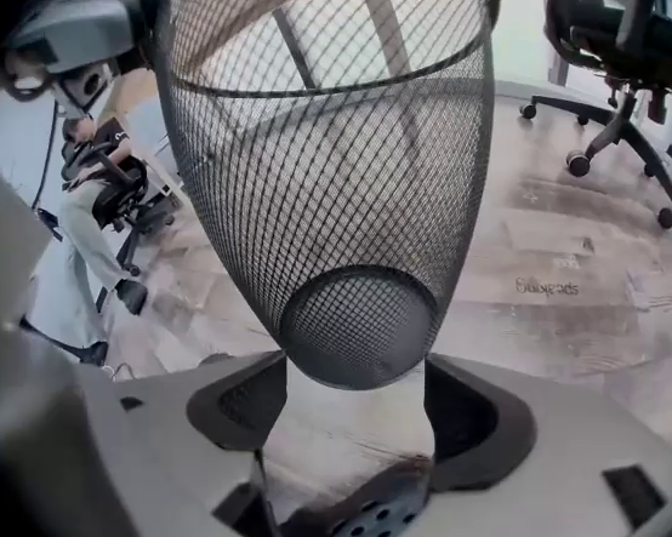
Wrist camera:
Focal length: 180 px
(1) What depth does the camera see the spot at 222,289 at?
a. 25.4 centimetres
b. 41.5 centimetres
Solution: b
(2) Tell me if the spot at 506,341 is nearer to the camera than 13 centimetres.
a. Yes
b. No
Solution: b
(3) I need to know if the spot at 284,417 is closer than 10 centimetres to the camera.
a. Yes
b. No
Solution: b
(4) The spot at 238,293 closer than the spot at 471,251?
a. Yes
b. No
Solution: b
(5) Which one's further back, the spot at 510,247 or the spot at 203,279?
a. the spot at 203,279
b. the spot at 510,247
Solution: a
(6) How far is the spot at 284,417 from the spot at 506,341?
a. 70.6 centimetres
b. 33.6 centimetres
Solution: b
